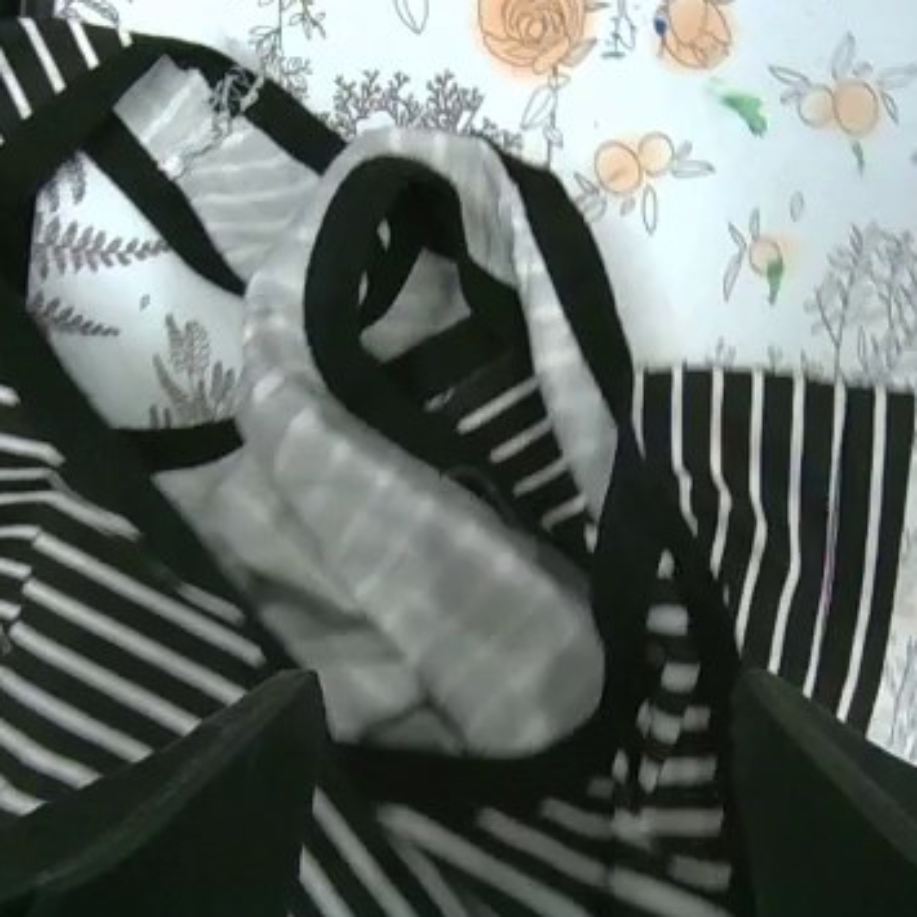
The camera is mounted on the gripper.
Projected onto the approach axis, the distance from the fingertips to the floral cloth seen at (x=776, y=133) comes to 15.9 cm.
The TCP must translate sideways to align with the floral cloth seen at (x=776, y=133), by 6.0 cm to the right.
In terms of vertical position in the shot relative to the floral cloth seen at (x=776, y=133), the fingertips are further down.
